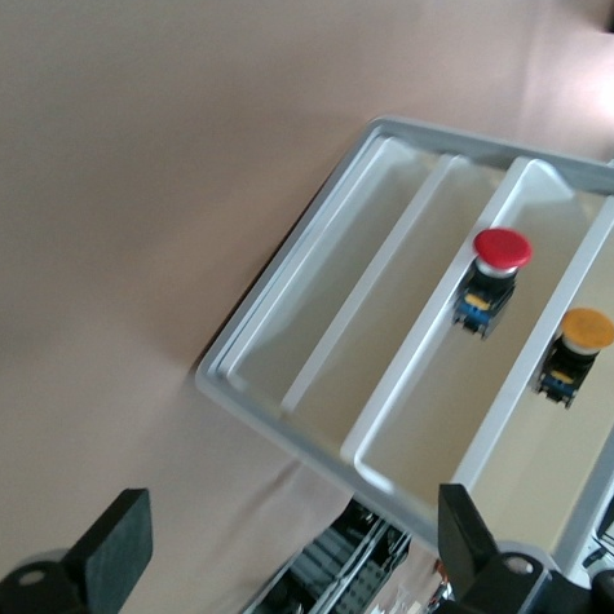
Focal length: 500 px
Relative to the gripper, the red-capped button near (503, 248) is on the right.
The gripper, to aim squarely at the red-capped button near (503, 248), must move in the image up.
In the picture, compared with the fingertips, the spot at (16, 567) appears lower.
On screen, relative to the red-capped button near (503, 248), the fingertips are lower.
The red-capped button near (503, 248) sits 33.0 cm from the camera.
